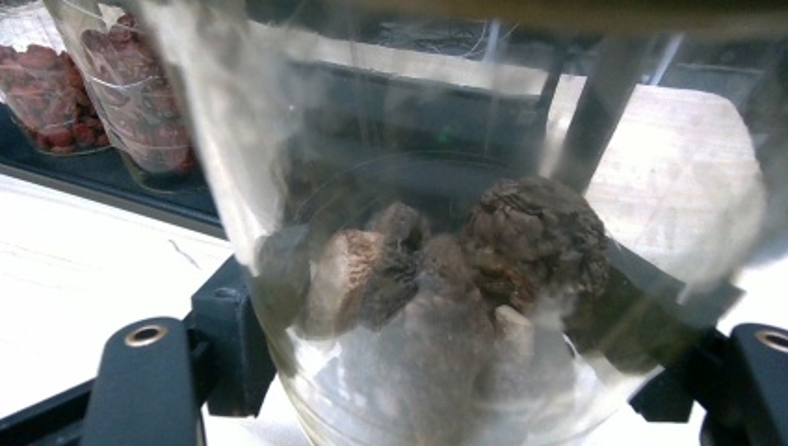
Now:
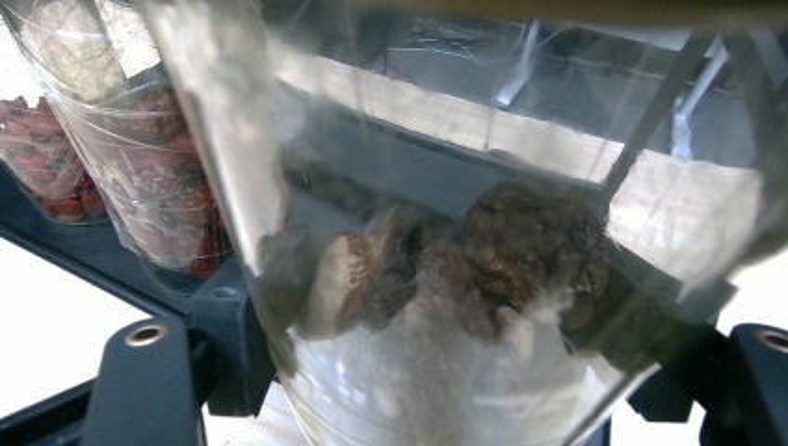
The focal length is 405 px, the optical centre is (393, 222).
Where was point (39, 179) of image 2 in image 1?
[34, 108]
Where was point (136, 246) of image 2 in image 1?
[124, 141]
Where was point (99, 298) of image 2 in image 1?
[94, 208]
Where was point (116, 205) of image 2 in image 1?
[104, 95]
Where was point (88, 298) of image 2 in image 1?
[84, 208]
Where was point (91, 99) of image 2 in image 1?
out of view
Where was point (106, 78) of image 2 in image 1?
out of view
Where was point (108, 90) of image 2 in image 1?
out of view
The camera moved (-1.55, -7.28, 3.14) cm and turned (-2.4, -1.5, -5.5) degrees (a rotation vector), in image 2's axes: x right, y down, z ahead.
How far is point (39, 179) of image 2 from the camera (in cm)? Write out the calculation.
Same point in image 1: (34, 108)
Lens distortion: small
Without the rotation = (34, 108) rotated by (2.4, 1.5, 5.5) degrees = (61, 59)
Shift in y = 59 - 179 = -120 px
Pixels from centre = 59 - 222 = -163 px
Depth = (focal length * move down - pixels from centre * move ahead) / shift = (405 * (-7.28) - (-163) * 3.14) / (-120) = (-2948.4 - (-511.82)) / (-120) = -2436.58 / (-120) = 20.3 cm
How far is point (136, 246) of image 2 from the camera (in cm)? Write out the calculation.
Same point in image 1: (124, 141)
Lens distortion: small
Without the rotation = (124, 141) rotated by (2.4, 1.5, 5.5) degrees = (146, 100)
Shift in y = 100 - 246 = -146 px
Pixels from centre = 100 - 222 = -122 px
Depth = (focal length * move down - pixels from centre * move ahead) / shift = (405 * (-7.28) - (-122) * 3.14) / (-146) = (-2948.4 - (-383.08)) / (-146) = -2565.32 / (-146) = 17.6 cm
